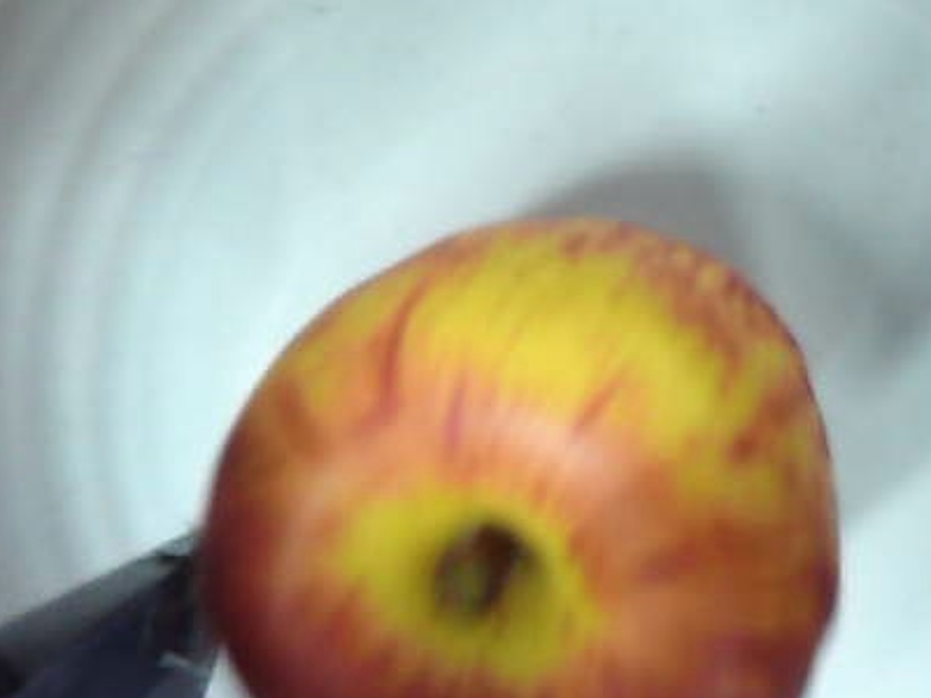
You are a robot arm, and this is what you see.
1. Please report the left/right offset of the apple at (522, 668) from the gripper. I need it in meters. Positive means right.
-0.007
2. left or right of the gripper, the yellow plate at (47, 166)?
left
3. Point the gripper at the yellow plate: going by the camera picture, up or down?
up
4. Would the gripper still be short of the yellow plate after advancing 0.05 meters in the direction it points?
nope
